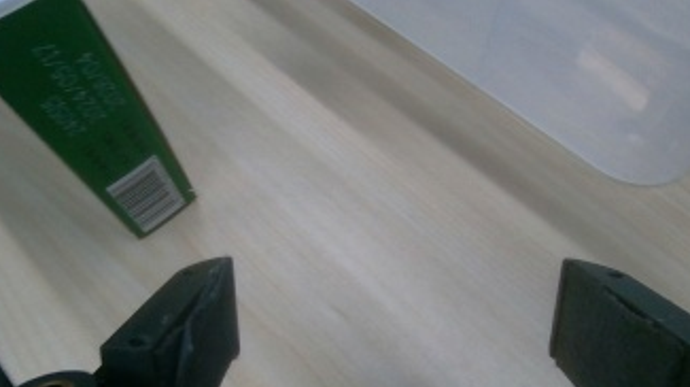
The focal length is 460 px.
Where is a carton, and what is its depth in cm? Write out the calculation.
Pixel: (73, 94)
Edge pixels: (28, 122), (107, 46)
Apparent size = √((107 - 28)² + (122 - 46)²) = 110 px
Physical size ≈ 2.7 cm
Distance = focal length × physical size / apparent size = 460 × 2.7 / 110 = 11.3 cm
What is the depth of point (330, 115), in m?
0.202
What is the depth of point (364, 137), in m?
0.198
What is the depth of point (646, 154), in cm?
19.5
